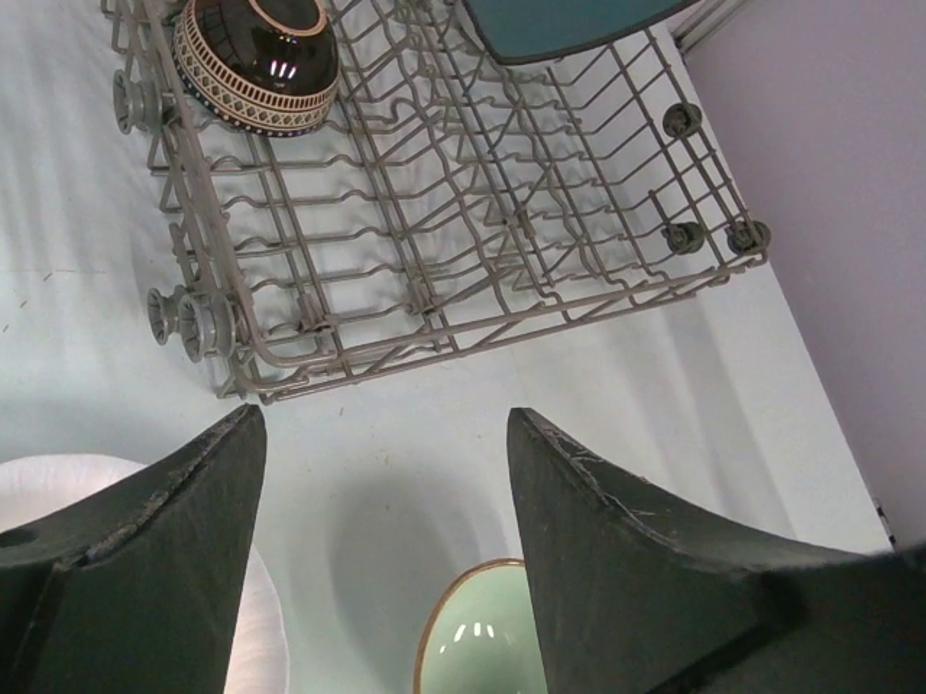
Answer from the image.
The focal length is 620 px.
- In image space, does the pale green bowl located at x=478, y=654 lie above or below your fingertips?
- Below
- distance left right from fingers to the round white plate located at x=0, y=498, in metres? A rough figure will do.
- 0.16m to the left
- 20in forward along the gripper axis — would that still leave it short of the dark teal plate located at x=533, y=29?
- No
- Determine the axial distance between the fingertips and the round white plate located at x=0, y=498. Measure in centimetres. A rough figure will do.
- Approx. 3cm
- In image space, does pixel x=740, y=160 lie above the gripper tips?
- Yes
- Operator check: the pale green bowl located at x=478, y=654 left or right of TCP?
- Right
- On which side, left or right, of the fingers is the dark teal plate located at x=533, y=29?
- Right
